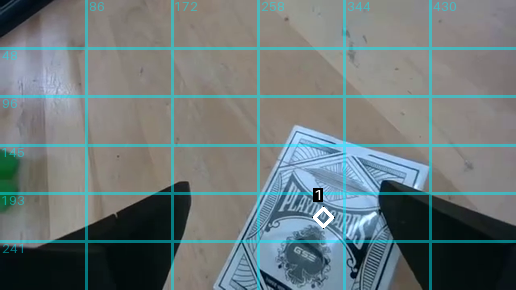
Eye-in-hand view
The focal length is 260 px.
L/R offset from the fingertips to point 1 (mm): right by 22
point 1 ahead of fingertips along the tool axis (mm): 14
